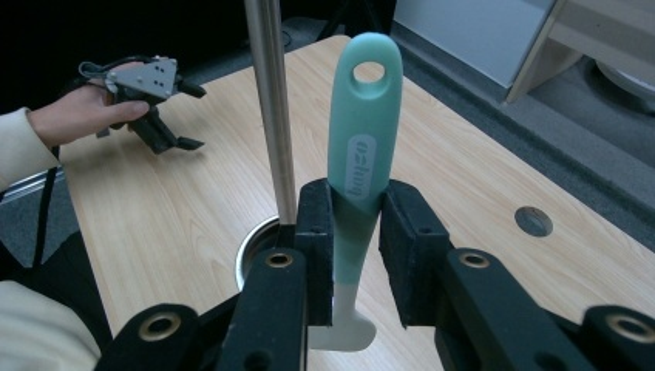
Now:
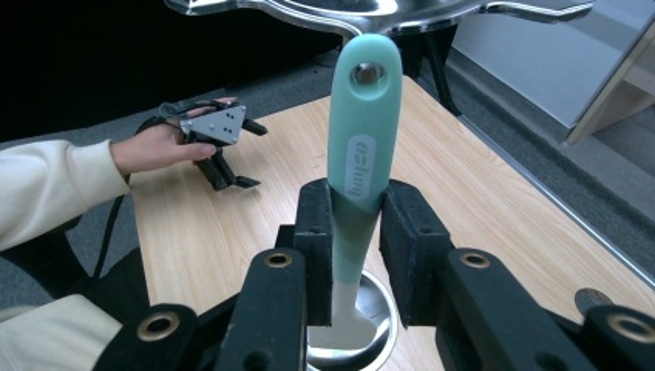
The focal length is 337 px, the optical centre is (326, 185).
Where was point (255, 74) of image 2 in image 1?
[198, 60]
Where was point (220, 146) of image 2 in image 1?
[154, 104]
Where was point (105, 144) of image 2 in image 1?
[21, 113]
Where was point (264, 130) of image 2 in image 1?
[203, 92]
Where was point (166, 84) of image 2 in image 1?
hidden
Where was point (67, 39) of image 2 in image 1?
out of view
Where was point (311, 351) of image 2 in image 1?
hidden
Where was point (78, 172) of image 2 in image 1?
out of view
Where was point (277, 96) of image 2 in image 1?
hidden
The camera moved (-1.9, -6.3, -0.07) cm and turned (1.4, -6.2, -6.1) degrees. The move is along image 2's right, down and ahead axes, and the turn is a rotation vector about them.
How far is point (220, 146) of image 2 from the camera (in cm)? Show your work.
Same point in image 1: (154, 104)
Lens distortion: small
Without the rotation = (154, 104) rotated by (-1.4, 6.2, 6.1) degrees = (207, 101)
Shift in y = 101 - 146 = -45 px
Pixels from centre = 101 - 185 = -84 px
Depth = (focal length × move down - pixels from centre × move ahead) / shift = (337 × (-6.3) - (-84) × (-0.07)) / (-45) = (-2123.1 - 5.88) / (-45) = -2128.98 / (-45) = 47.3 cm
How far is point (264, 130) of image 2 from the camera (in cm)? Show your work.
Same point in image 1: (203, 92)
Lens distortion: small
Without the rotation = (203, 92) rotated by (-1.4, 6.2, 6.1) degrees = (253, 93)
Shift in y = 93 - 130 = -37 px
Pixels from centre = 93 - 185 = -92 px
Depth = (focal length × move down - pixels from centre × move ahead) / shift = (337 × (-6.3) - (-92) × (-0.07)) / (-37) = (-2123.1 - 6.44) / (-37) = -2129.54 / (-37) = 57.6 cm
